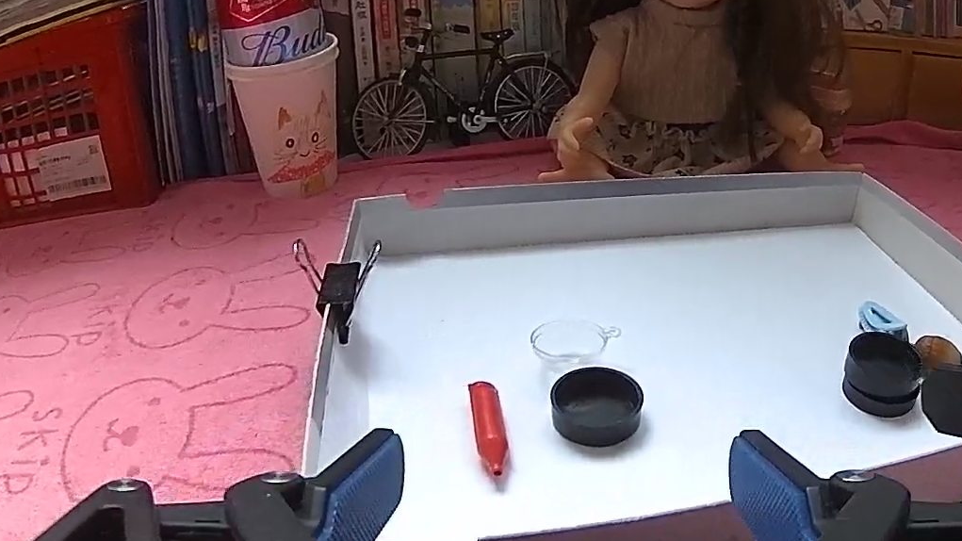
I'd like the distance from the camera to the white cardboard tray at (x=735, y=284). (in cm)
35.1 cm.
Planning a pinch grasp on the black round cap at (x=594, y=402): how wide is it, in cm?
3.2 cm.
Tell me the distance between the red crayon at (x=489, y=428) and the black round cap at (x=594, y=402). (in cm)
4.1 cm.
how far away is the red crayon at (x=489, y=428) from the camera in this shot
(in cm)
24.1 cm.
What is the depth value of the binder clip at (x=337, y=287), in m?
0.274 m.
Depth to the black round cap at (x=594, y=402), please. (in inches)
10.1 in.
